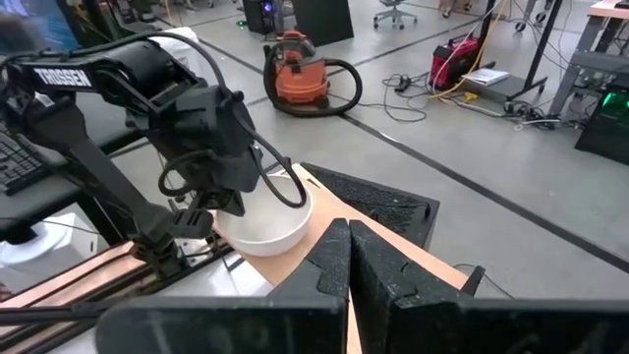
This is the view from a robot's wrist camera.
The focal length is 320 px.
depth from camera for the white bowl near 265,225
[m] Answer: About 0.549 meters
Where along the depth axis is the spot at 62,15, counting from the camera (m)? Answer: About 0.664 meters
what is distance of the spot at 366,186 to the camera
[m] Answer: About 1.247 meters
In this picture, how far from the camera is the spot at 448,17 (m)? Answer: About 4.829 meters
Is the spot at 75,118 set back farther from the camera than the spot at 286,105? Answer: No
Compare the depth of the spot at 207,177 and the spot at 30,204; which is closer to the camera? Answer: The spot at 207,177
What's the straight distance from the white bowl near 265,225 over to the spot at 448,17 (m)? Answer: About 5.403 meters
